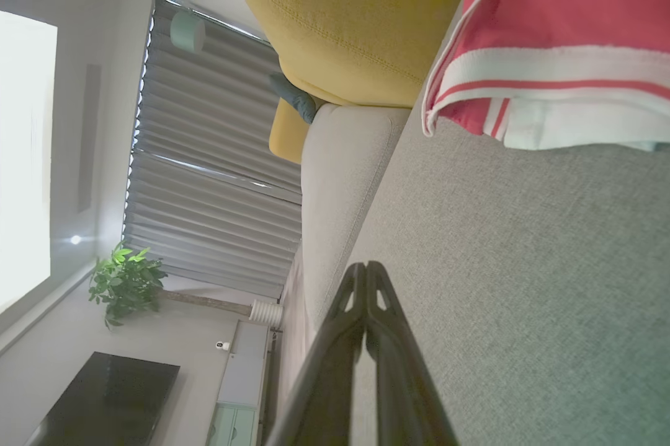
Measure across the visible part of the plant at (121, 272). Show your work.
Actual span ≈ 68.1 cm
Opposite edges: (113, 250), (137, 310)
Apparent span = √((137 - 113)² + (310 - 250)²) = 65 px
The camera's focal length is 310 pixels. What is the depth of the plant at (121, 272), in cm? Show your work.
Depth = focal length × actual span / apparent span = 310 × 68.1 / 65 = 324.8 cm
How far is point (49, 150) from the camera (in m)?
2.478
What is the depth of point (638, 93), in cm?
10.2
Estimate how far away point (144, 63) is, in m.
2.999
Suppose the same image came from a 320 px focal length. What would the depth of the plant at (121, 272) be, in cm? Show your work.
Depth = focal length × actual span / apparent span = 320 × 68.1 / 65 = 335.3 cm
